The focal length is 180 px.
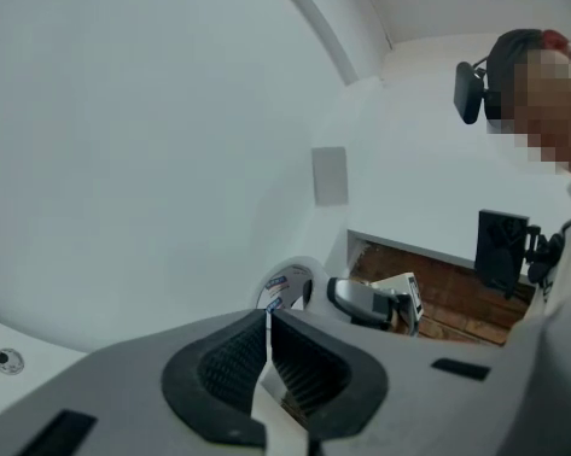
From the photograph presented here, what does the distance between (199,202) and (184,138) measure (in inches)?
6.84

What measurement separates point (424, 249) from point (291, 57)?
2.791 feet

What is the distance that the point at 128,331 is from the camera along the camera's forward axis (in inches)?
13.82

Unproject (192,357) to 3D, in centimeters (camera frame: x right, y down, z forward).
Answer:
(-3.3, 4.9, 5.5)

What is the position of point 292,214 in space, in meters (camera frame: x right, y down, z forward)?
(0.028, -0.052, 0.684)

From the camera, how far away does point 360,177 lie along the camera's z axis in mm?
732

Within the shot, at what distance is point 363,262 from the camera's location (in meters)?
0.807

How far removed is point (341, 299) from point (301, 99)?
73.1cm

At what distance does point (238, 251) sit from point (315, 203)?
0.395 meters

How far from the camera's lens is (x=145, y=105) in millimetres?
303

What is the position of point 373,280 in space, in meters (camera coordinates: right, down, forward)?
(0.384, 0.229, 0.751)

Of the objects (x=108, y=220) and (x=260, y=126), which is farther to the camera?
(x=260, y=126)

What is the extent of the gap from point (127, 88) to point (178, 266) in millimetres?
466

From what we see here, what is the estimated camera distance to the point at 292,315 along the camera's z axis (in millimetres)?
98

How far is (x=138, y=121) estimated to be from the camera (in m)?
0.302

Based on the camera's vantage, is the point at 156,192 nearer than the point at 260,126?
Yes

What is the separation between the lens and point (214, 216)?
1.588 feet

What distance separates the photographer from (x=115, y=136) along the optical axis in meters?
0.276

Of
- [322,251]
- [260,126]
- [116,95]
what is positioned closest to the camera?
[116,95]

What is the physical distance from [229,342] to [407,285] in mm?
240

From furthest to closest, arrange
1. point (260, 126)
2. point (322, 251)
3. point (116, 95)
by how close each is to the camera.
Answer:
point (322, 251) > point (260, 126) > point (116, 95)

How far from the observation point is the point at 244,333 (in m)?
0.081

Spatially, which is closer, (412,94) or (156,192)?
(156,192)
